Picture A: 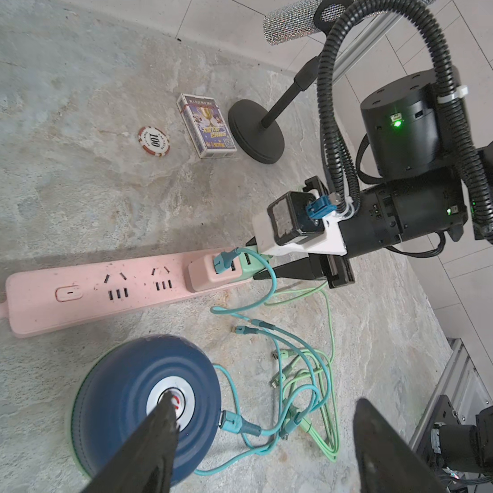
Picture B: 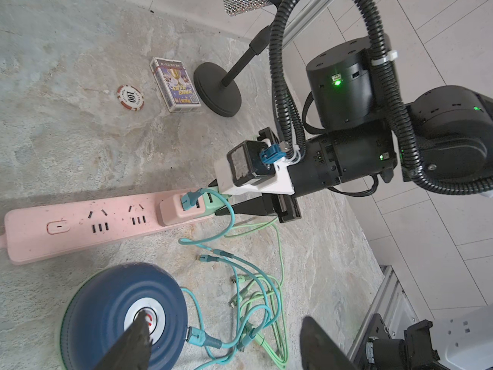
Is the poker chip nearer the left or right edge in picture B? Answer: Left.
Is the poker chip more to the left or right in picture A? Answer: Left.
